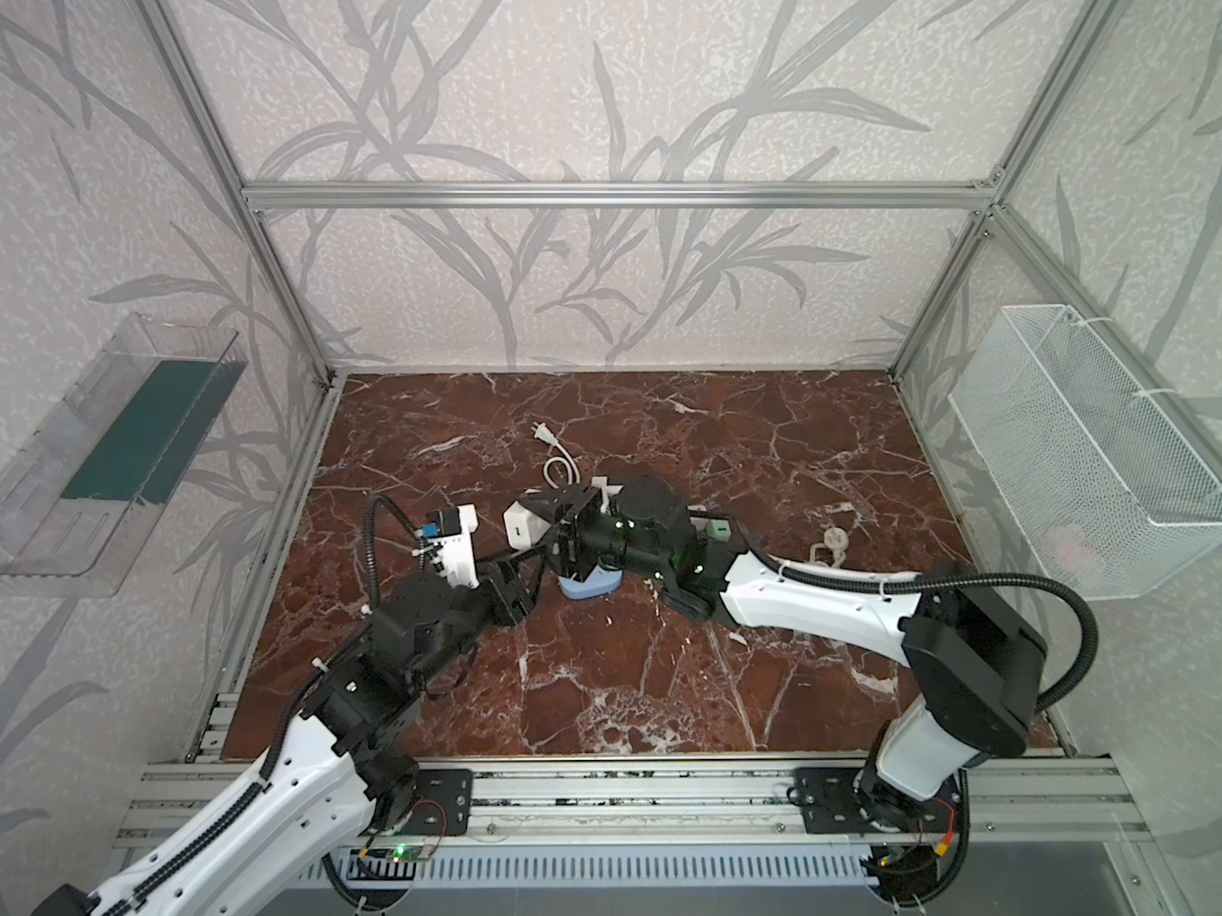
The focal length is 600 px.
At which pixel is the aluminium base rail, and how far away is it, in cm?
(528, 802), 76.7 cm
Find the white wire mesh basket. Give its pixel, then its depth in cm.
(1129, 517), 61.5 cm
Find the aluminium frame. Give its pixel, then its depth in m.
(743, 802), 0.768 m
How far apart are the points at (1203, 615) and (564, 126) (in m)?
1.003
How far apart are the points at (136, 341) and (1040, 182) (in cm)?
129.7
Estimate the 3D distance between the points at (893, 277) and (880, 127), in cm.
30.2
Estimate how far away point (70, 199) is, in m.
0.672
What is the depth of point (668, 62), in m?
0.841
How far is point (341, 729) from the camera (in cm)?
53.3
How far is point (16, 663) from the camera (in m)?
0.609
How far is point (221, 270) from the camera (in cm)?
94.9
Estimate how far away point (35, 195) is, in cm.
63.0
